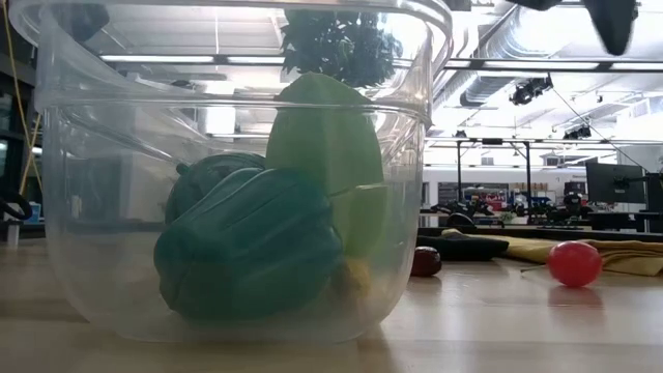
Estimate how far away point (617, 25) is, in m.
0.202
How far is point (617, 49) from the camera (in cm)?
20.1
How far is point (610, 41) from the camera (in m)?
0.200
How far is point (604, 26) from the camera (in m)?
0.203
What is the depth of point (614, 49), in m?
0.201
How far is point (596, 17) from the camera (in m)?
0.207
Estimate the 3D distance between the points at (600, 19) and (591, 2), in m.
0.013
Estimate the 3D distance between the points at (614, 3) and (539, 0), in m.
0.086
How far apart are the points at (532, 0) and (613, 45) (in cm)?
10.1
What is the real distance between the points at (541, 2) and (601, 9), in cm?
9.0
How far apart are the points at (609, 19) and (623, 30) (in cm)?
1.2
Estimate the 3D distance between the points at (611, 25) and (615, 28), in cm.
0.4
